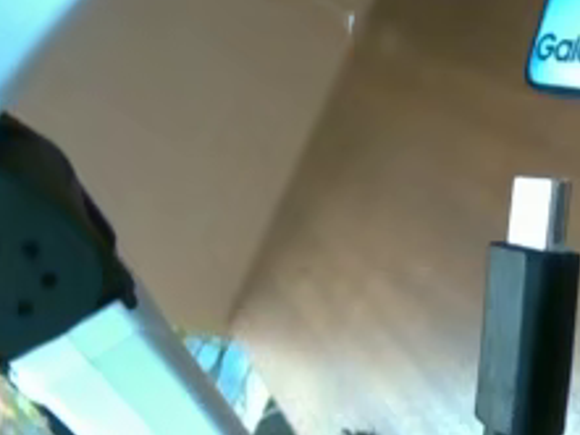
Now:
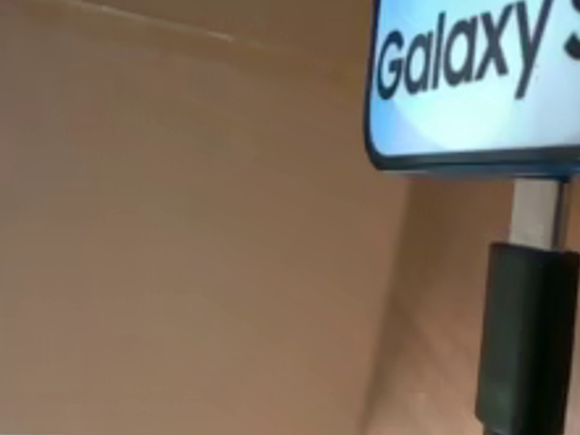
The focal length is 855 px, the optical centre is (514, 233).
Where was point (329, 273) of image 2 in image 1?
[232, 168]
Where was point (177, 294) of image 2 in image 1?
[87, 153]
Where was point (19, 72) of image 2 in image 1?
out of view
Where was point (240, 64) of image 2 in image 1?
out of view
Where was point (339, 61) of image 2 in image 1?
out of view
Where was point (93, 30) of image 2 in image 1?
out of view
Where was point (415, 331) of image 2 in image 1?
[308, 230]
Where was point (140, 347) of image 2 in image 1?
hidden
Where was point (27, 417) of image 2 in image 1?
out of view
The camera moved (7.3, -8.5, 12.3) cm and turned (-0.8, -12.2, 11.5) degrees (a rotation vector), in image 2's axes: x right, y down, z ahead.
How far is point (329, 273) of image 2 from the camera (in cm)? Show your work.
Same point in image 1: (232, 168)
Lens distortion: small
Without the rotation = (232, 168) rotated by (0.8, 12.2, -11.5) degrees = (414, 197)
Parallax in x = 414 - 329 = 85 px
Pixels from centre = 414 - 514 = -100 px
Depth = (focal length * move right - pixels from centre * move ahead) / parallax = (855 * 7.3 - (-100) * 12.3) / 85 = (6241.5 - (-1230)) / 85 = 7471.5 / 85 = 87.9 cm
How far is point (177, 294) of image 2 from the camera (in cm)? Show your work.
Same point in image 1: (87, 153)
Lens distortion: small
Without the rotation = (87, 153) rotated by (0.8, 12.2, -11.5) degrees = (286, 210)
Parallax in x = 286 - 177 = 109 px
Pixels from centre = 286 - 514 = -228 px
Depth = (focal length * move right - pixels from centre * move ahead) / parallax = (855 * 7.3 - (-228) * 12.3) / 109 = (6241.5 - (-2804.4)) / 109 = 9045.9 / 109 = 83.0 cm
